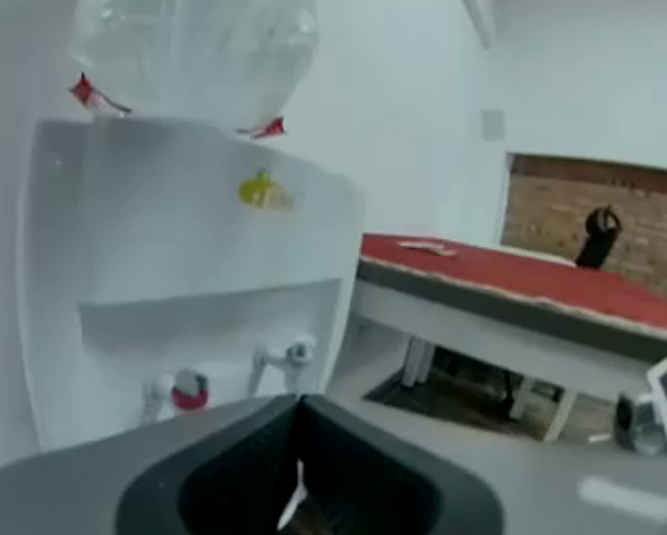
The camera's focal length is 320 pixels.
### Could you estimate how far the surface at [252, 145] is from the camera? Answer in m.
0.190 meters

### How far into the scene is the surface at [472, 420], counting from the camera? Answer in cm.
135.7 centimeters

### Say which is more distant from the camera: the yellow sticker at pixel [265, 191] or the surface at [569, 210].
the surface at [569, 210]

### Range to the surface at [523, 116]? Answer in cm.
181.8 centimeters

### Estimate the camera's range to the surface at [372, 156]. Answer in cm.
90.4 centimeters

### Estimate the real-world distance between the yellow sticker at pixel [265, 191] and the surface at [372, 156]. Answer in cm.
76.5 centimeters

